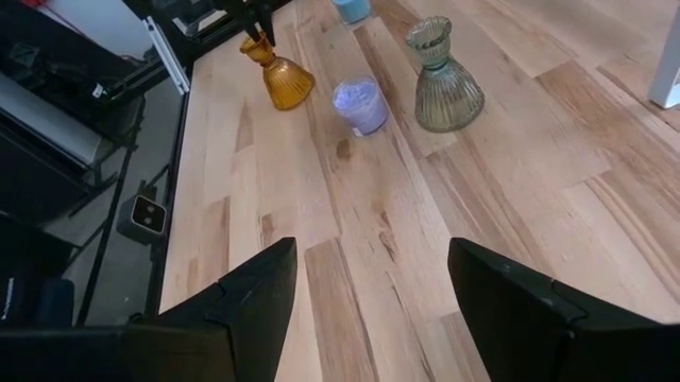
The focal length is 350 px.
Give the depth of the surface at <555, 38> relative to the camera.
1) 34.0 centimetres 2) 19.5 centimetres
1)
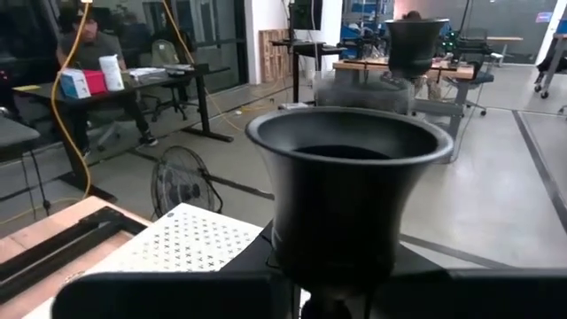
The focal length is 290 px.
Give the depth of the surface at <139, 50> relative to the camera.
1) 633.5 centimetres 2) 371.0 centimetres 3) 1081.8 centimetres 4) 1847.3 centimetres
2)
